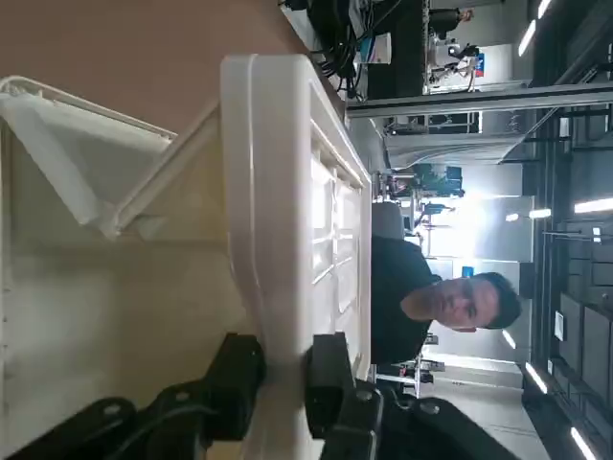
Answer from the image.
What's the distance to the spot at pixel 448,235 from the camera position? Roughly is fine.
The depth of the spot at pixel 448,235 is 6.2 m.

